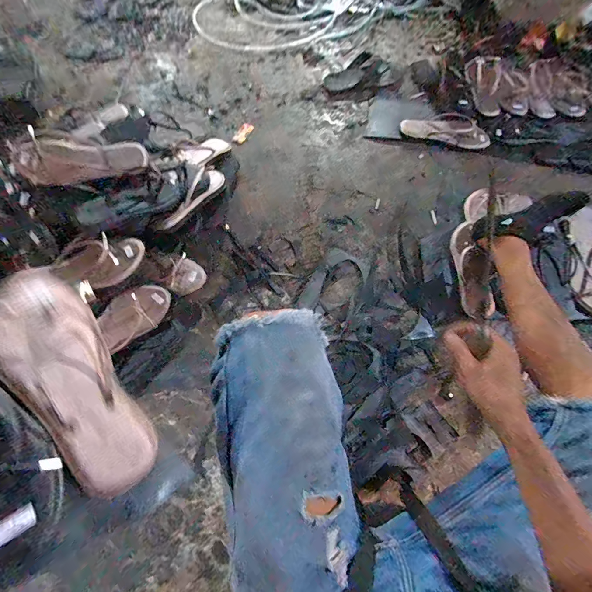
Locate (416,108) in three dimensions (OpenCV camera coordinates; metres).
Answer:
(0.364, -0.566, 0.981)

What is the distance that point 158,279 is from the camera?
685 millimetres

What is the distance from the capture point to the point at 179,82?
102.7cm

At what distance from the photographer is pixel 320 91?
1.022 m

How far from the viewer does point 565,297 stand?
2.320 feet

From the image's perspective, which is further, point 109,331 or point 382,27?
point 382,27

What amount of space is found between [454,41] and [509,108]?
0.324 meters

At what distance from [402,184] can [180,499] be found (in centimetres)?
90.1

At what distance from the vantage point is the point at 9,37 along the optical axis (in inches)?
42.40

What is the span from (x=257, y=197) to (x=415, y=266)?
0.435 metres

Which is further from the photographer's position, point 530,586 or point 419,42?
point 419,42

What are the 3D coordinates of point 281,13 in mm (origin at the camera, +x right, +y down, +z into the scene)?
(-54, -1045, 1200)

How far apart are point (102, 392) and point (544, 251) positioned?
2.889ft

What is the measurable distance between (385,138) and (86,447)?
0.983 m

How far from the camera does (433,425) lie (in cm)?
65.3

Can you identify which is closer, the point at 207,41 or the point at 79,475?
the point at 79,475

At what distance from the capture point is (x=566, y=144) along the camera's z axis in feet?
2.957

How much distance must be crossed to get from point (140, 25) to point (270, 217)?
3.127ft

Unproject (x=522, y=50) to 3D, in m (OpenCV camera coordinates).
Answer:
(0.673, -0.730, 0.965)

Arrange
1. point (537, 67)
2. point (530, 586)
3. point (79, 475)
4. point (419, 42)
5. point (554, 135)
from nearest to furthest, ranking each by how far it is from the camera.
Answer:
point (79, 475) → point (530, 586) → point (554, 135) → point (537, 67) → point (419, 42)

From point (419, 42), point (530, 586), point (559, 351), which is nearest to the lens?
point (530, 586)

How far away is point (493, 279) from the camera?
71.0 cm

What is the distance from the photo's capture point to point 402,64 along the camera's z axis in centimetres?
106.8
